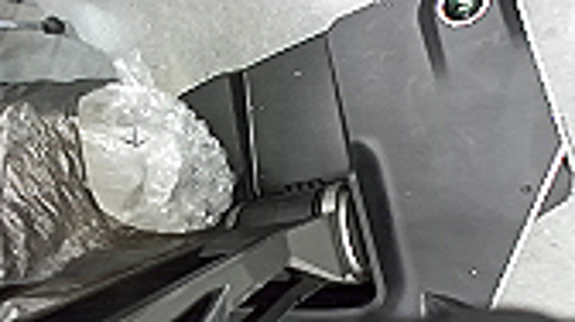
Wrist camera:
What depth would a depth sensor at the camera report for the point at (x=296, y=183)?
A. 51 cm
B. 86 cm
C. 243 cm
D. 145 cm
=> A.
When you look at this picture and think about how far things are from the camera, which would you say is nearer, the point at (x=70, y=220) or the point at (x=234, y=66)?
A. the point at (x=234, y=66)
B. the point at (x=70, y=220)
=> B.
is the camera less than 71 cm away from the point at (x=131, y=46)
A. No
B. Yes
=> A.
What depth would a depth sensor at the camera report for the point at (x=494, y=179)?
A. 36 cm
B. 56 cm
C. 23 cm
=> A.
